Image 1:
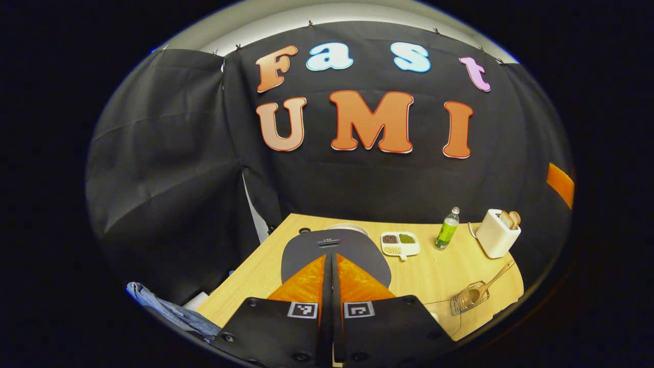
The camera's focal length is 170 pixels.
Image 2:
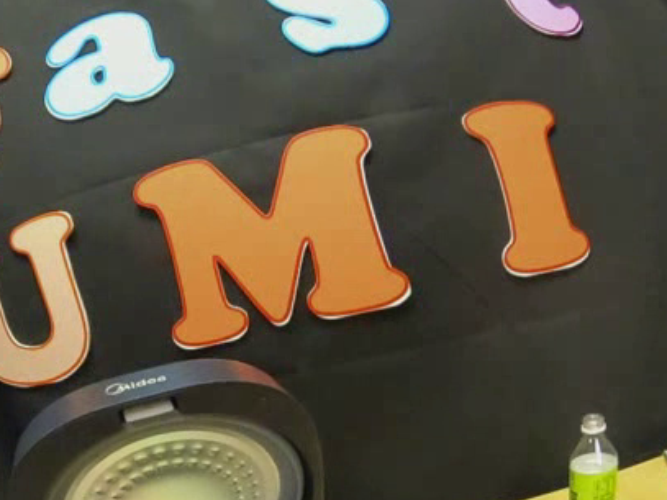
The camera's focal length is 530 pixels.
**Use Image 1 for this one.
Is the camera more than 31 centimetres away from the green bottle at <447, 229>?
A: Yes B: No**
A

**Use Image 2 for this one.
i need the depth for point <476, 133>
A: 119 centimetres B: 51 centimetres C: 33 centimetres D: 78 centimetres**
D

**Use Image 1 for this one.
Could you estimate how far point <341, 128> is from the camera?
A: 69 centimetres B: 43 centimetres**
A

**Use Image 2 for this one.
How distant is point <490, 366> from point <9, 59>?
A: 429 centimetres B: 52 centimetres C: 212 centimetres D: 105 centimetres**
D

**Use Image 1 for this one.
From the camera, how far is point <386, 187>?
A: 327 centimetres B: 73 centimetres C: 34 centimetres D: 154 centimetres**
B

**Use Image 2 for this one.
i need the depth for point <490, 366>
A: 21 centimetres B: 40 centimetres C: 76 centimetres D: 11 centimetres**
C

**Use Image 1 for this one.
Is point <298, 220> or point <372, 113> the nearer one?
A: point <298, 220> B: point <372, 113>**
B

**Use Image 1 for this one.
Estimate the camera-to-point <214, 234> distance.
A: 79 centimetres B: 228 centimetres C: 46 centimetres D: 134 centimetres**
A

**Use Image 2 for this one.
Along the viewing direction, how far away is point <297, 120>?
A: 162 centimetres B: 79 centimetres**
B

